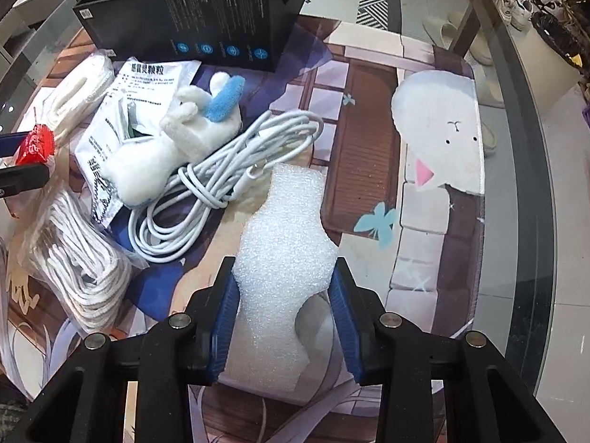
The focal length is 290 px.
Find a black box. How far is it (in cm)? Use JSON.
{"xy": [221, 0], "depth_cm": 14.9}
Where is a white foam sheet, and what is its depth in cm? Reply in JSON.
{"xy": [287, 254], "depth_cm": 11.2}
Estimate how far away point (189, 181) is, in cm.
14.8
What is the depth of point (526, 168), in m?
0.17
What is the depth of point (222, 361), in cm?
7.4
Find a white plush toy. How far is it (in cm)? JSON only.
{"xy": [205, 122], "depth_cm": 16.6}
